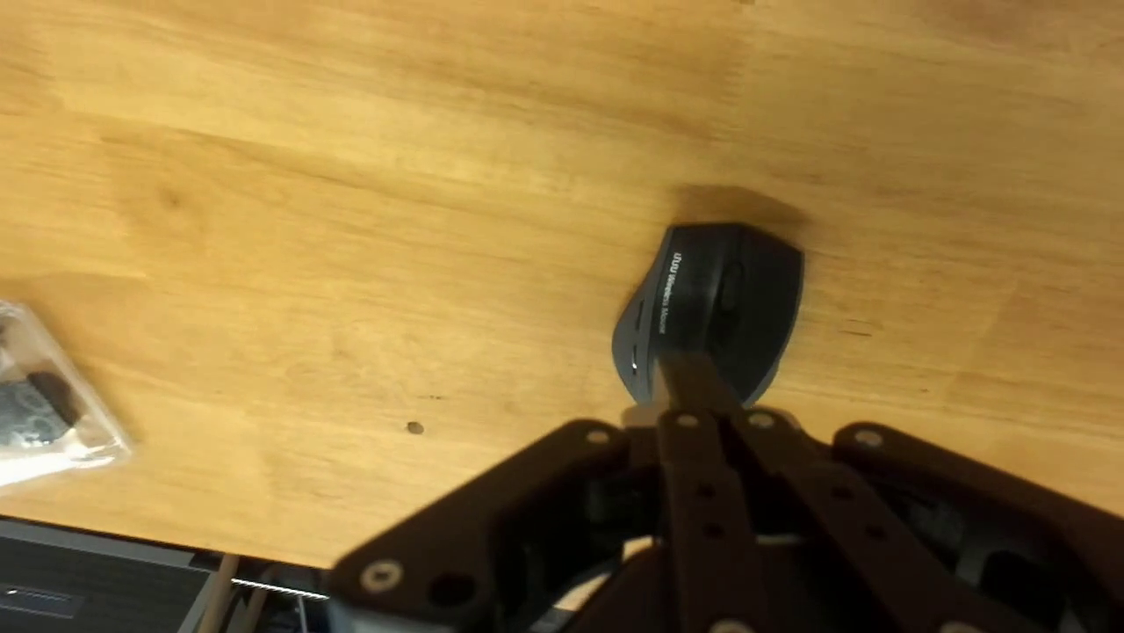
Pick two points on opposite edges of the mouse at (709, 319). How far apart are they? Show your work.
Real span ~ 5.8 cm
Endpoints: (636, 290), (784, 349)
Span in pixels = sqrt((784 - 636)**2 + (349 - 290)**2) = 159 px
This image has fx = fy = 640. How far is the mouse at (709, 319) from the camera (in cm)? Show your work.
Distance = focal length * real span / span in pixels = 640 * 5.8 / 159 = 23.3 cm
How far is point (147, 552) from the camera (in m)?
1.604
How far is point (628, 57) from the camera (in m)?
0.211
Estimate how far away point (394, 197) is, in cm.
25.1
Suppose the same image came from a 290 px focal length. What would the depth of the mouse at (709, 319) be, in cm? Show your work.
Distance = focal length * real span / span in pixels = 290 * 5.8 / 159 = 10.6 cm
